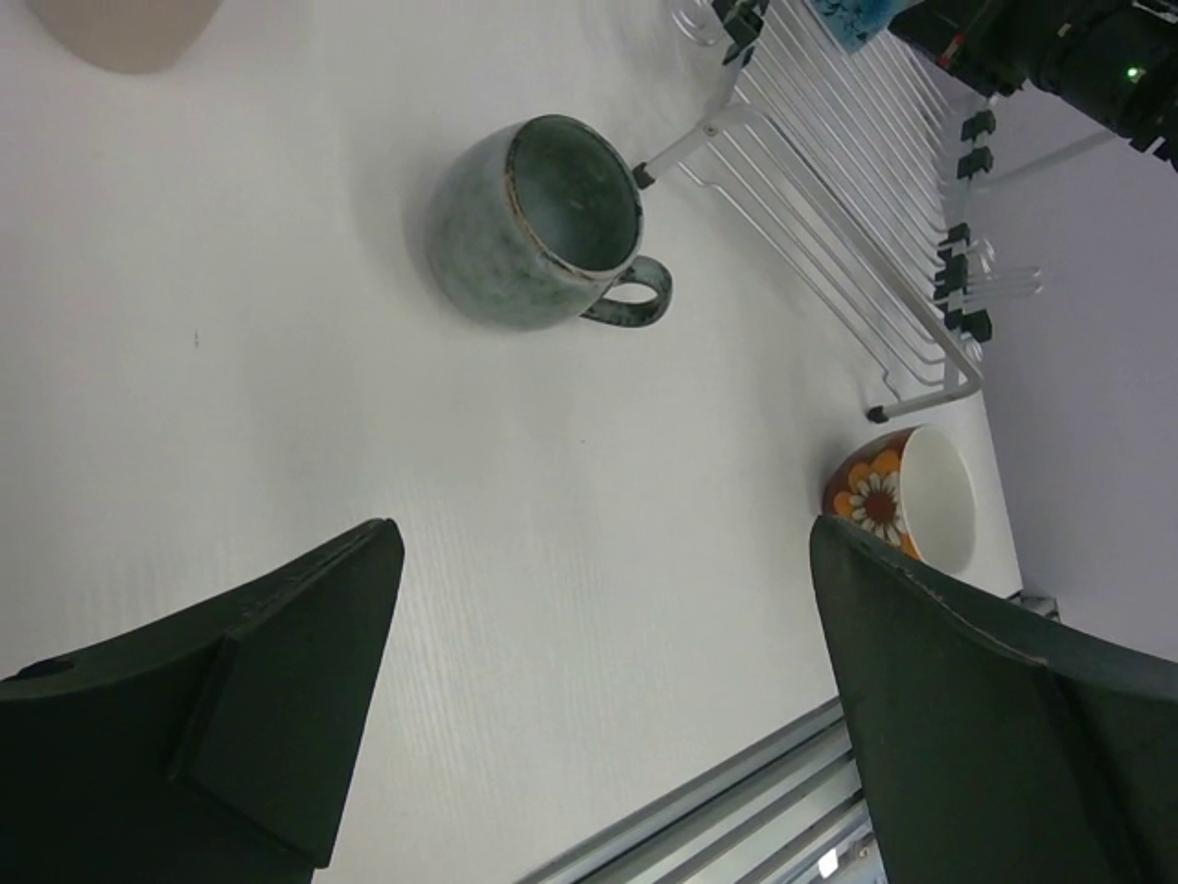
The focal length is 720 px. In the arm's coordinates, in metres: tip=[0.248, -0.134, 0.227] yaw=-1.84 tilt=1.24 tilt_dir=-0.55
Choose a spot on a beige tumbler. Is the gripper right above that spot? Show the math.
Beige tumbler: pixel (120, 35)
Going straight down, the gripper lands at: (305, 589)
Offset right in the picture ~ -0.103 m
Offset up in the picture ~ 0.199 m
Picture right, in the arm's axes = (cos(yaw), sin(yaw)) = (cos(-1.84), sin(-1.84)) = (-0.266, -0.964)
Picture up, in the arm's axes = (-sin(yaw), cos(yaw)) = (0.964, -0.266)
Move = offset right * picture right + offset up * picture up = -0.103 * (-0.266, -0.964) + 0.199 * (0.964, -0.266) = (0.219, 0.046) m
New position = tip + move = (0.248, -0.134) + (0.219, 0.046) = (0.467, -0.088) m
Length of the move = sqrt(0.219**2 + 0.046**2) = 0.224 m
Lined up (within 0.02 m)? 0.224 >= 0.02, so no
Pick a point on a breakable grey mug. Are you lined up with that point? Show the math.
Breakable grey mug: pixel (545, 262)
Going straight down, the gripper lands at: (305, 589)
Offset right in the picture ~ 0.062 m
Offset up in the picture ~ 0.139 m
Picture right, in the arm's axes = (cos(yaw), sin(yaw)) = (cos(-1.84), sin(-1.84)) = (-0.266, -0.964)
Picture up, in the arm's axes = (-sin(yaw), cos(yaw)) = (0.964, -0.266)
Move = offset right * picture right + offset up * picture up = 0.062 * (-0.266, -0.964) + 0.139 * (0.964, -0.266) = (0.118, -0.097) m
New position = tip + move = (0.248, -0.134) + (0.118, -0.097) = (0.366, -0.231) m
Length of the move = sqrt(0.118**2 + (-0.097)**2) = 0.153 m
Lined up (within 0.02 m)? 0.153 >= 0.02, so no
